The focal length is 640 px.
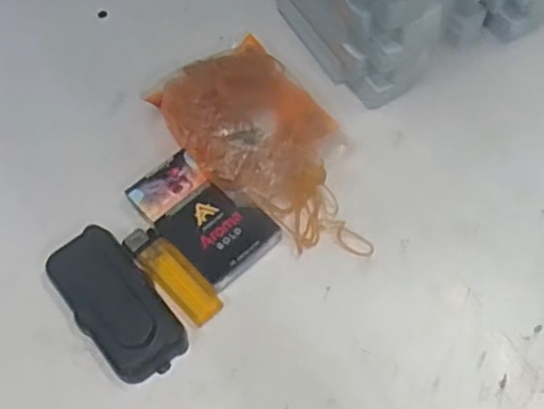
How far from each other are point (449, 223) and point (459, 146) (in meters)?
0.066

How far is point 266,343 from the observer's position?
1.349 feet

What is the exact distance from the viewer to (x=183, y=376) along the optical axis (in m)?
0.403

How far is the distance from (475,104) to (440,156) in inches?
2.25

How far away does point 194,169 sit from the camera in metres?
0.449

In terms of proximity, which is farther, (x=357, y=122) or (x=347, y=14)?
(x=357, y=122)

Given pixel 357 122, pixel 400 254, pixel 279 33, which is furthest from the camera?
pixel 279 33

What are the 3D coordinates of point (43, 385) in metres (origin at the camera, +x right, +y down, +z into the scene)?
(-0.146, 0.115, 0.406)

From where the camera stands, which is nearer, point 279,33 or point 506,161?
point 506,161

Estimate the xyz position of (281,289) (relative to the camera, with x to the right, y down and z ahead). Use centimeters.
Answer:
(0.6, 5.7, 42.7)

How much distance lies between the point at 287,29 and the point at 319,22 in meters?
0.058

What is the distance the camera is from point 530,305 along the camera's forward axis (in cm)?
41.7

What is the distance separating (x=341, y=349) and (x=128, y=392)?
0.137 meters

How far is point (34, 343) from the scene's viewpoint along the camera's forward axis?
41.7 cm

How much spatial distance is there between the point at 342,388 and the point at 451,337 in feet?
0.257

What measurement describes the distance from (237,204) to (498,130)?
0.691 feet

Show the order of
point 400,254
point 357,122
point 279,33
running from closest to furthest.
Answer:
point 400,254 → point 357,122 → point 279,33

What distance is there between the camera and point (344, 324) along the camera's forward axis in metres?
0.414

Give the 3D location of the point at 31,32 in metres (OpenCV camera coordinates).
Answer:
(-0.195, -0.140, 0.524)

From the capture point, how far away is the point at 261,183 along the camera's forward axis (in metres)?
0.437

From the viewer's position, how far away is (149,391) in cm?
40.0

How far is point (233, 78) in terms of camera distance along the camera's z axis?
46.6 cm

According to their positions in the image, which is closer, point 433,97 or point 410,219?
point 410,219
